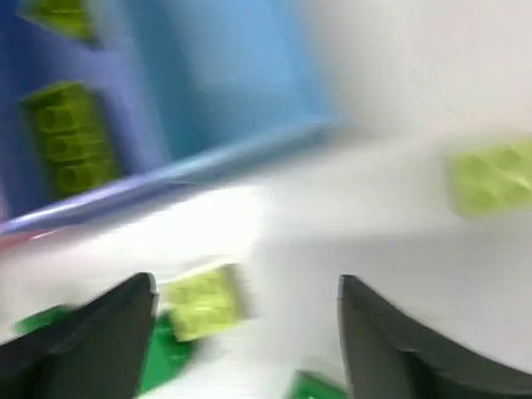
Operator: How far should I advance the hand so its fingertips are level with the lime-green studded plastic brick at column 507, row 177?
a. 8.1 cm
b. 12.9 cm
Robot: a
Operator: how far do I still have to push forward to be even with the square lime brick at column 206, row 300
a. 7.9 cm
b. 2.7 cm
c. 13.4 cm
d. 4.6 cm
Robot: d
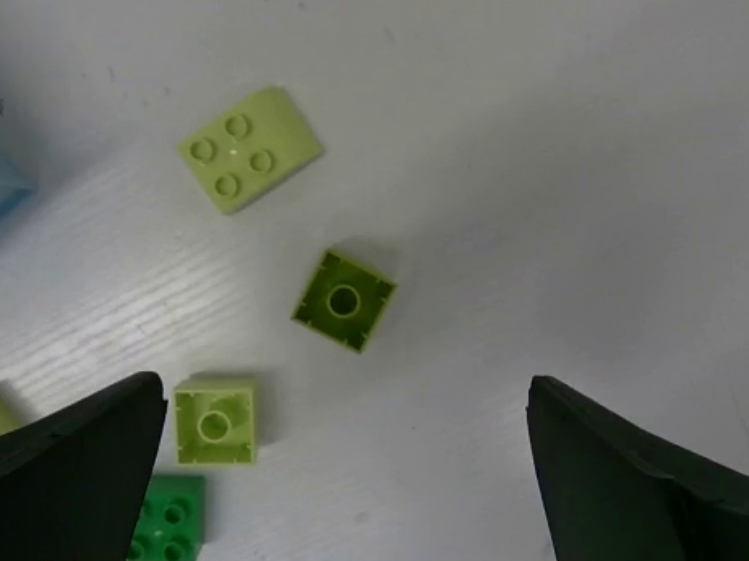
Operator: How far should I advance the hand so its fingertips are level with the lime-green studded plastic brick at column 261, row 141?
a. 12.3 cm
b. 53.2 cm
c. 25.6 cm
Robot: a
Operator: how far do I still have to push forward to be even with the green plastic brick at column 171, row 524
a. 2.9 cm
b. 5.3 cm
c. 1.6 cm
Robot: c
